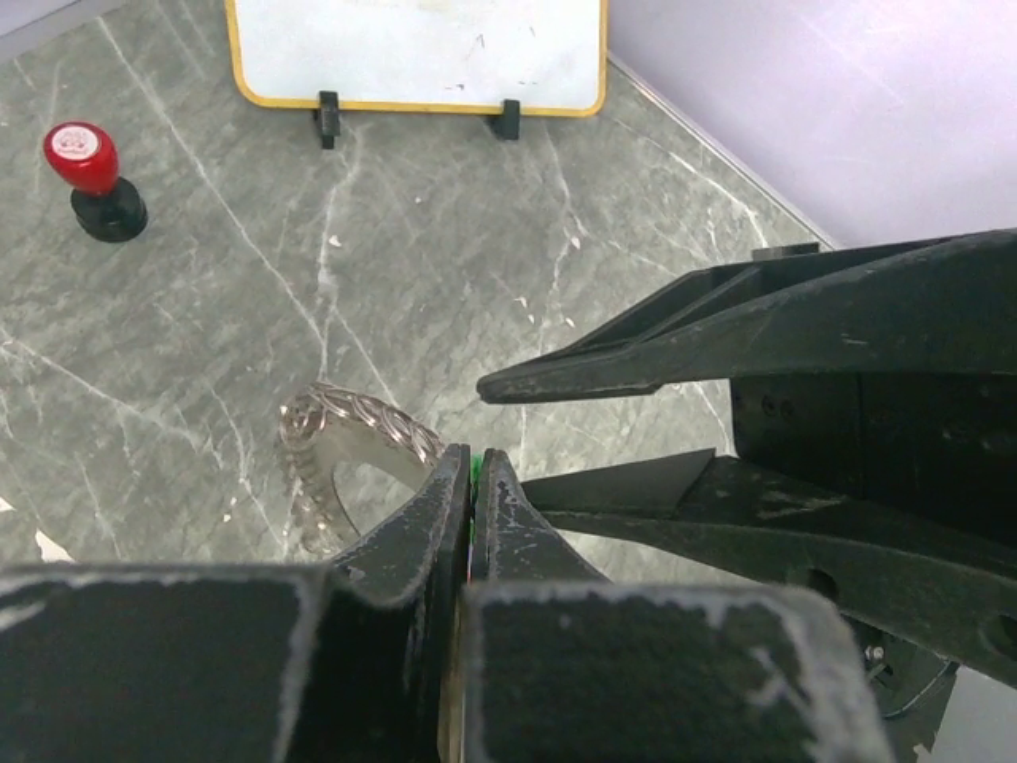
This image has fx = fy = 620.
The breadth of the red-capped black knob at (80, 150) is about 3.3 centimetres.
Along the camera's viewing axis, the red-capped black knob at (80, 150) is 35.1 centimetres out.
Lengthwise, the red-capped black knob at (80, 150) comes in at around 7.9 centimetres.
